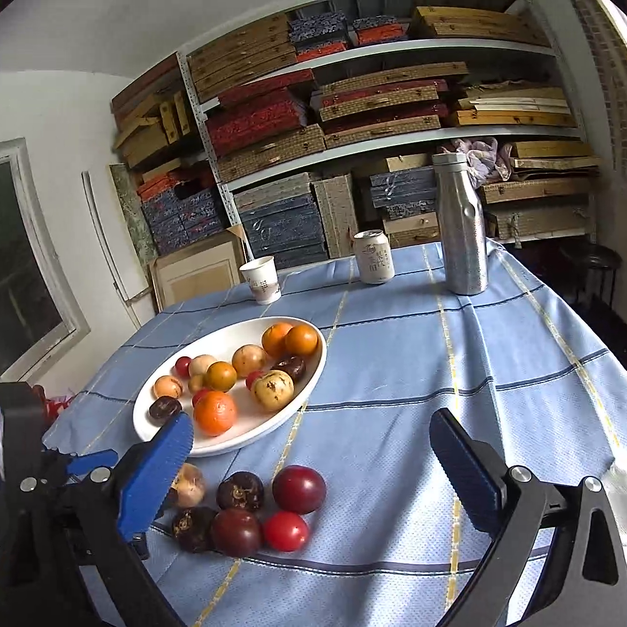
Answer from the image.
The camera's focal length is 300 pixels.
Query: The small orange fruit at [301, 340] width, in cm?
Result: 3.8 centimetres
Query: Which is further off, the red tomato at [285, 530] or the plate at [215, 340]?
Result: I'd go with the plate.
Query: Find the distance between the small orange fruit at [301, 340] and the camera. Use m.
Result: Roughly 0.338 metres from the viewpoint.
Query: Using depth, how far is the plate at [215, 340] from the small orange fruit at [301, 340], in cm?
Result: Roughly 17.4 centimetres in a straight line.
